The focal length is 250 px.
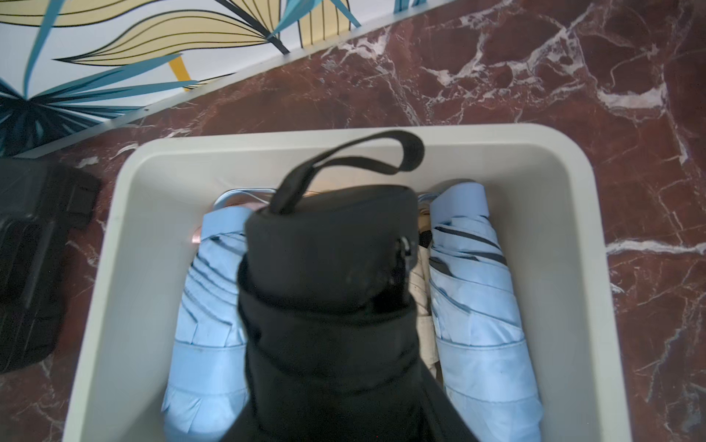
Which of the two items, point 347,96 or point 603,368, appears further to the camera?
point 347,96

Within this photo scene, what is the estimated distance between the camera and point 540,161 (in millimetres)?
125

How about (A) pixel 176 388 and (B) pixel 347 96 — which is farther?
(B) pixel 347 96

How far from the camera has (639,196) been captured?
15.1cm

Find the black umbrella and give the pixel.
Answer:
(328,306)

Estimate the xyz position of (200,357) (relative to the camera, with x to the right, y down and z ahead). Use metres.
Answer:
(-0.080, 0.072, 0.136)

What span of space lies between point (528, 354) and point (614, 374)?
0.038 m

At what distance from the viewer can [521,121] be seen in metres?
0.150

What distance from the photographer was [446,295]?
13.6cm

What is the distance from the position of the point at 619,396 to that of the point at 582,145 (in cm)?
12.3

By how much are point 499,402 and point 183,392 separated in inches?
6.54

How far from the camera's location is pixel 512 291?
5.35 inches

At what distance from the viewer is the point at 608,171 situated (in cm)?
15.0

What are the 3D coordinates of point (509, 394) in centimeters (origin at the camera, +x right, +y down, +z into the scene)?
(8.1, 8.2, 12.3)

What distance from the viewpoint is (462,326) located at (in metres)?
0.131

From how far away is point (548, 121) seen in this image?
151mm

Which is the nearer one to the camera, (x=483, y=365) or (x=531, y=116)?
(x=483, y=365)

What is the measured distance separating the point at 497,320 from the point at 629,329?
0.334 ft
